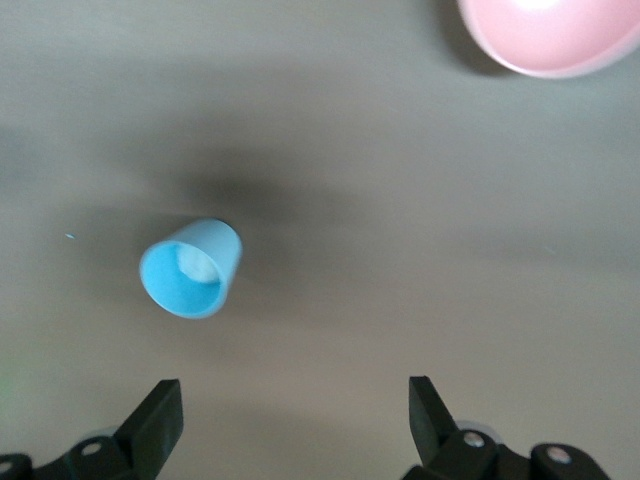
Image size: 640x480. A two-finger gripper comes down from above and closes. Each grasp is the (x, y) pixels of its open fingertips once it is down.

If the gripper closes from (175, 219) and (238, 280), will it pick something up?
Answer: Yes

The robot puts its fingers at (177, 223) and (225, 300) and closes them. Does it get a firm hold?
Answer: Yes

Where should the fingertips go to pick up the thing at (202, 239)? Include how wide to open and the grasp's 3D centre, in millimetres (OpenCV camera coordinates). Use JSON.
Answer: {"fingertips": [[171, 222], [242, 279]], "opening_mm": 90, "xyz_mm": [-116, 10, 390]}

